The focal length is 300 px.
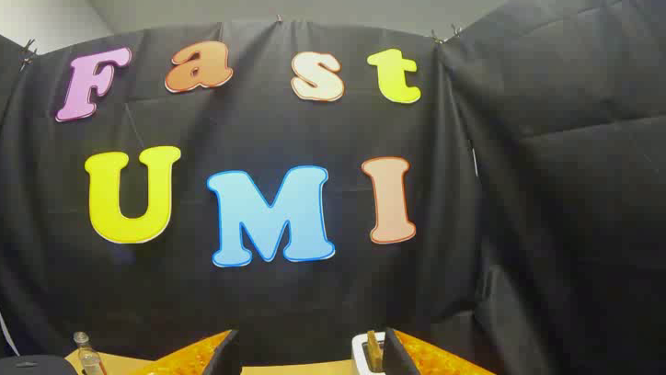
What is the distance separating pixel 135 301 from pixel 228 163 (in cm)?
56.3

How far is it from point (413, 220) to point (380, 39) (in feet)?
2.708

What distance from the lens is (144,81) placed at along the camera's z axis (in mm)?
782

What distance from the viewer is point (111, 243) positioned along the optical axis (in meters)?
0.679

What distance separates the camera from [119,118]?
0.743m

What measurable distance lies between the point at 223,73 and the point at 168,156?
362 millimetres

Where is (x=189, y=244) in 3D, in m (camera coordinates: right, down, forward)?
(-0.408, 0.179, 0.753)

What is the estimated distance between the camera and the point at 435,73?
3.647ft

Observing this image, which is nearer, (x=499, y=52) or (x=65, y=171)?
(x=65, y=171)

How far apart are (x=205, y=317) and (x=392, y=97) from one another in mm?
1045

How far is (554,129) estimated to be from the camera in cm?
67.9

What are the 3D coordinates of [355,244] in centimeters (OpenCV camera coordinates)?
(7.1, 20.0, 89.5)

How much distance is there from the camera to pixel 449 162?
1.043 meters

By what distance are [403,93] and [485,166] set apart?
431 mm

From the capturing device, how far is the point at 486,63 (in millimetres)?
928

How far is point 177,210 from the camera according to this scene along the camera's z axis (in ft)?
2.487

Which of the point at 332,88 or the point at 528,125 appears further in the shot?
the point at 332,88

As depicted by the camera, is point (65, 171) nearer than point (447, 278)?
Yes

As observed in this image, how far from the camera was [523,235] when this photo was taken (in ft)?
2.632

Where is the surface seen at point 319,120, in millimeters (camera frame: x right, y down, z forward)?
(-40, -244, 929)

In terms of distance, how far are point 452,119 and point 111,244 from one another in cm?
129.9
